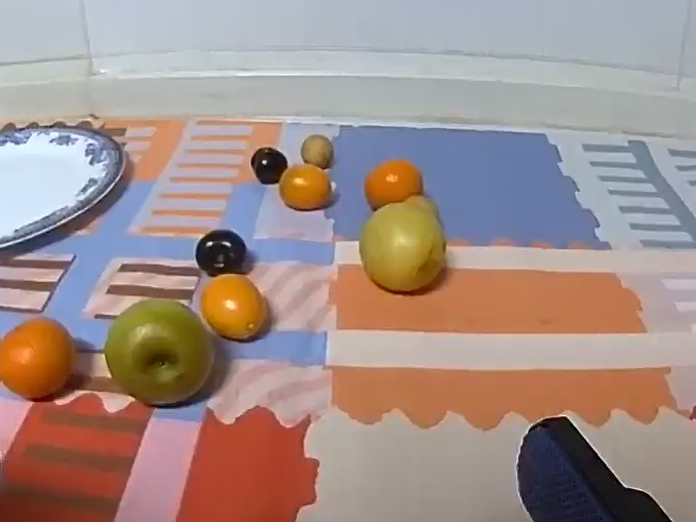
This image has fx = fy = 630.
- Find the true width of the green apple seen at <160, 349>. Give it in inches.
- 1.9in.
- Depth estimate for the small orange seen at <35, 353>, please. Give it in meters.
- 0.284m.
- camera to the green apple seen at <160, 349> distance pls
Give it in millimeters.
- 273mm.
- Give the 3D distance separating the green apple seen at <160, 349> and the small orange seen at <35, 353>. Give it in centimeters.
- 6.4cm.
